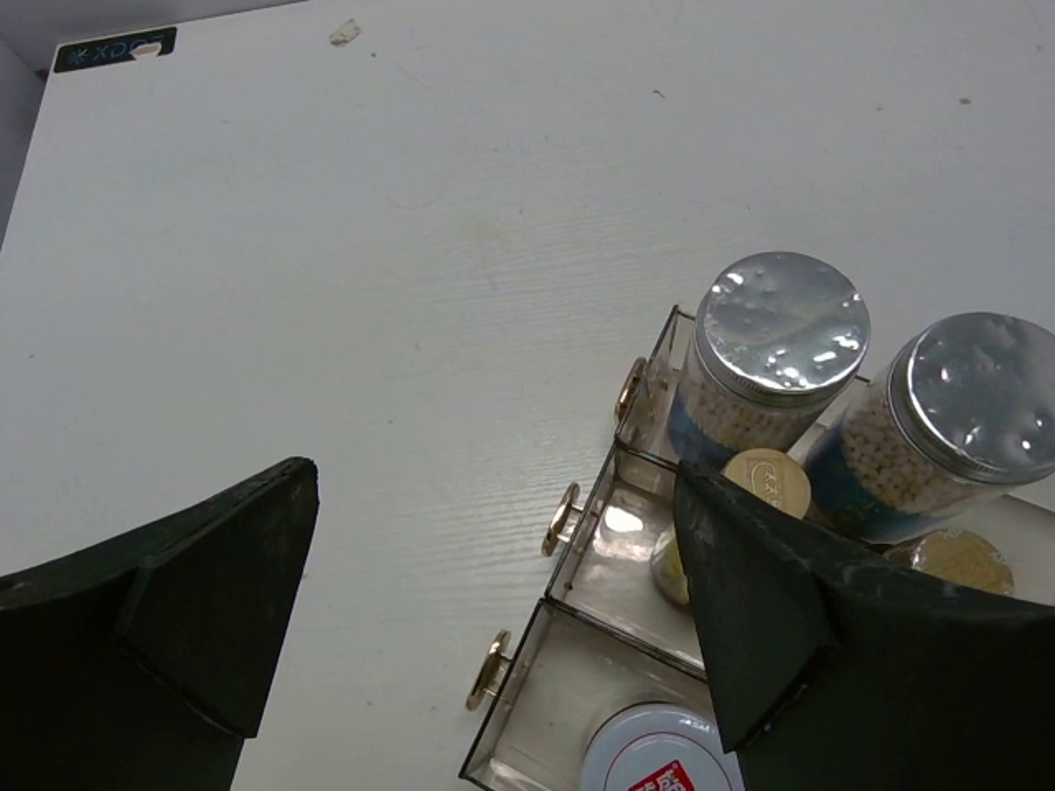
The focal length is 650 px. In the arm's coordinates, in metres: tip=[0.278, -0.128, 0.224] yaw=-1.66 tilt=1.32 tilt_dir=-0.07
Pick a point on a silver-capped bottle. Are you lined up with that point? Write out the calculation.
Silver-capped bottle: at (778, 345)
Spot straight below the gripper: (536, 604)
Error right in the image ~ 0.090 m
Error up in the image ~ 0.062 m
Image right, in the arm's axes = (cos(yaw), sin(yaw)) = (cos(-1.66), sin(-1.66)) = (-0.089, -0.996)
Image up, in the arm's axes = (-sin(yaw), cos(yaw)) = (0.996, -0.089)
Move = error right * image right + error up * image up = 0.090 * (-0.089, -0.996) + 0.062 * (0.996, -0.089) = (0.054, -0.095) m
New position = tip + move = (0.278, -0.128) + (0.054, -0.095) = (0.332, -0.223) m
Distance to move = sqrt(0.054**2 + (-0.095)**2) = 0.109 m
Lined up (within 0.02 m)? 0.109 >= 0.02, so no
